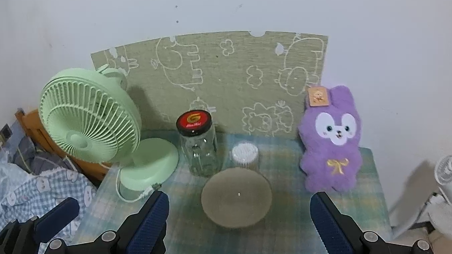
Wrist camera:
Would turning the camera right swing it toward or away from the purple plush rabbit?
toward
Pulling the purple plush rabbit to centre it in the picture: is the leading edge its left or right side?
left
